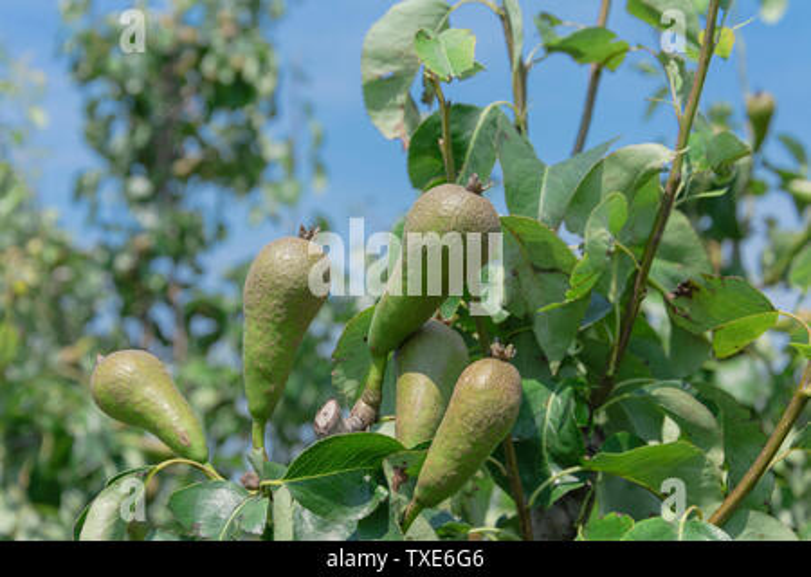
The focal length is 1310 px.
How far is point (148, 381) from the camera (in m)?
0.62
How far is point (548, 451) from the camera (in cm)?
67.4
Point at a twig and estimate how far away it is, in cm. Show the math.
Location: (509, 451)
Endpoints: (478, 316), (528, 540)
Apparent size = sqrt((528 - 478)^2 + (540 - 316)^2) = 230 px
True size ≈ 11.3 cm
Depth = focal length * true size / apparent size = 1310 * 11.3 / 230 = 64.4 cm
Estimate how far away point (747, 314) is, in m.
0.68
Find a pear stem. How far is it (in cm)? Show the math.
Location: (184, 462)
Endpoints: (152, 467), (222, 476)
Apparent size = sqrt((222 - 152)^2 + (476 - 467)^2) = 71 px
True size ≈ 3.4 cm
Depth = focal length * true size / apparent size = 1310 * 3.4 / 71 = 62.7 cm
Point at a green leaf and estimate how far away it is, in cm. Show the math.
Location: (541, 283)
Endpoints: (519, 217), (564, 356)
Apparent size = sqrt((564 - 519)^2 + (356 - 217)^2) = 146 px
True size ≈ 7.5 cm
Depth = focal length * true size / apparent size = 1310 * 7.5 / 146 = 67.3 cm
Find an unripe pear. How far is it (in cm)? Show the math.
Location: (278, 316)
Endpoints: (255, 421), (301, 229)
Apparent size = sqrt((301 - 255)^2 + (421 - 229)^2) = 197 px
True size ≈ 9.0 cm
Depth = focal length * true size / apparent size = 1310 * 9.0 / 197 = 59.8 cm
